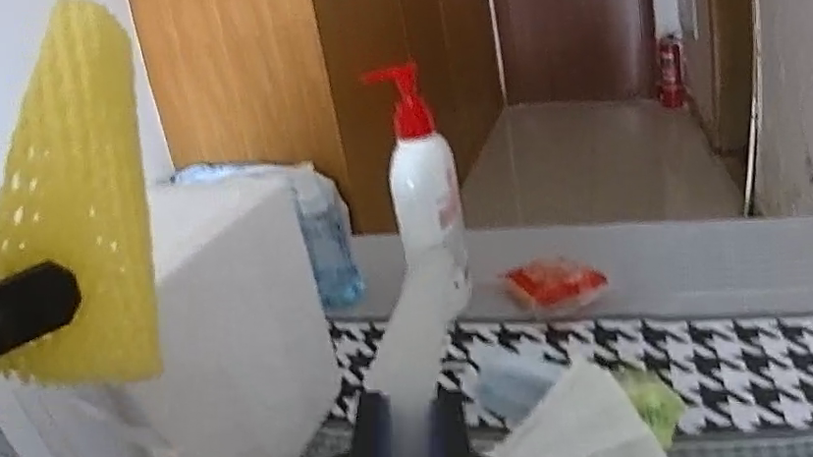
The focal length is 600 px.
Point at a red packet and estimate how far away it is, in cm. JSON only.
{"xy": [555, 283], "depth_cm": 45.2}
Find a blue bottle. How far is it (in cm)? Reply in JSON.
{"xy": [329, 246], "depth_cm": 50.8}
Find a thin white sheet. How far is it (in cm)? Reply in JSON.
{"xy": [419, 333], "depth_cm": 14.6}
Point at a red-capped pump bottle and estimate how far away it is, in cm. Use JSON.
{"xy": [422, 187], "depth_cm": 42.2}
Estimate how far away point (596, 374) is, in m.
0.292
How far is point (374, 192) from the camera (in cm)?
177.7
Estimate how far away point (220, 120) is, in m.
1.642
